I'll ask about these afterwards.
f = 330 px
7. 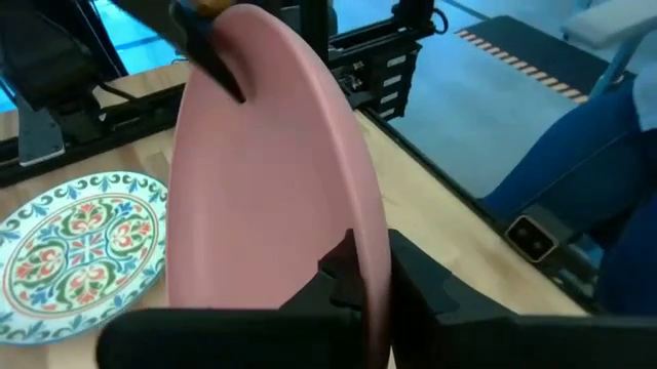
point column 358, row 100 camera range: 527 mm.
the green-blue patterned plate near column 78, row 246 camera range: 368 mm.
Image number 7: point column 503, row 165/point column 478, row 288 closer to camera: Point column 478, row 288.
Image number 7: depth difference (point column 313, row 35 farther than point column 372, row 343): 463 mm.
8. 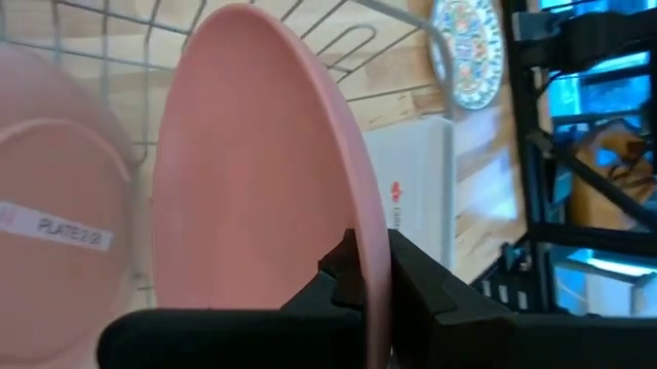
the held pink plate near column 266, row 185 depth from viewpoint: 162 mm.
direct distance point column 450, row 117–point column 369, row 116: 179 mm.
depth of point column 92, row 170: 256 mm.
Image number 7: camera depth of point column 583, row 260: 324 mm.
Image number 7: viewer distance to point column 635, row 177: 627 mm.
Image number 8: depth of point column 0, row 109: 222 mm.
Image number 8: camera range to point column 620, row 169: 1194 mm.
